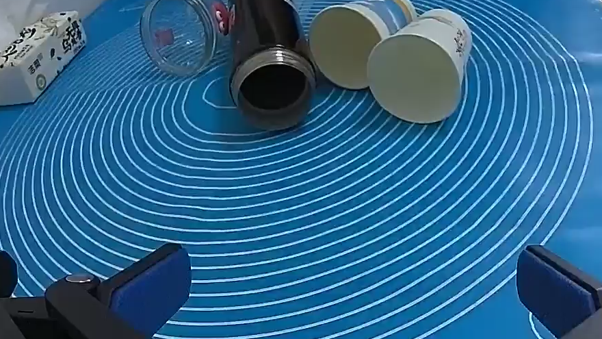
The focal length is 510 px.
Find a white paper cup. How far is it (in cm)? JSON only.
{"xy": [419, 68], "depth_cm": 34.7}
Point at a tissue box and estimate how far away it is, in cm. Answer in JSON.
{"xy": [16, 74], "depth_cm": 44.9}
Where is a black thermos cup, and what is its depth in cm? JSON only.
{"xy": [270, 56], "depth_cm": 34.9}
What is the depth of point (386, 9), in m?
0.405
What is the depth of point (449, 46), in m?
0.343
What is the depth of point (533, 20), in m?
0.486
